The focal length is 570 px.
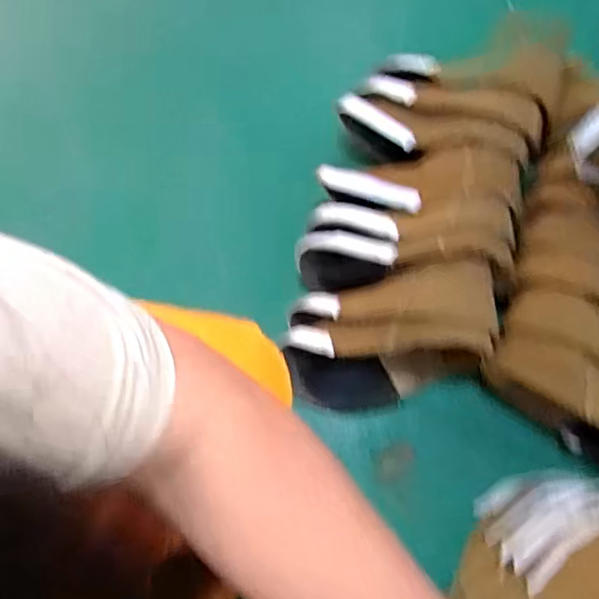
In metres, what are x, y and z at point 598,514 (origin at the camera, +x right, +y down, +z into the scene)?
(0.279, 0.200, 0.527)

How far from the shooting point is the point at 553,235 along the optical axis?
2.128 feet

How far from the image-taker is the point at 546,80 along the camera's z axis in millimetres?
754

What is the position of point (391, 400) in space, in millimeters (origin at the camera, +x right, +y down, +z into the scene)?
(113, 124, 695)

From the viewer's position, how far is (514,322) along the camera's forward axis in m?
0.638

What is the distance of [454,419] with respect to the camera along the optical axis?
68.1 cm

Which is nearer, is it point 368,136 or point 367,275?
point 367,275

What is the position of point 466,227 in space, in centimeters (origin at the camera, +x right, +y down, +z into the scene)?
(18.9, -8.1, 64.2)

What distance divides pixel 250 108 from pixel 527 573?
1.095 metres

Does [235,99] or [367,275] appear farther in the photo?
[235,99]

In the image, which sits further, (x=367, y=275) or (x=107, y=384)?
(x=367, y=275)

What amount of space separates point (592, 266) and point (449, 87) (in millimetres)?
301

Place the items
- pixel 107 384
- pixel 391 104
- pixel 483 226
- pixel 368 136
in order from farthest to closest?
pixel 368 136
pixel 391 104
pixel 483 226
pixel 107 384

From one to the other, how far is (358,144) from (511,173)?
0.265 metres

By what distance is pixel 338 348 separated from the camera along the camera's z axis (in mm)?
631

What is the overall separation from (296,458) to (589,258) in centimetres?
49.8

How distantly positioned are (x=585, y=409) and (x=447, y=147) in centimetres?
35.3

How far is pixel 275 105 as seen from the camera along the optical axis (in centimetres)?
134.0

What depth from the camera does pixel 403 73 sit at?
0.756 m

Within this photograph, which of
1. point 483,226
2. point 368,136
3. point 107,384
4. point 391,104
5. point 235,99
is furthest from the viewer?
point 235,99

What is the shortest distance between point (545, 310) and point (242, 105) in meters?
0.910

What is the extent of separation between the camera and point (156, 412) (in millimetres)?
222

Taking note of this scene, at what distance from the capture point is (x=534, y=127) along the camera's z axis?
73.3 cm
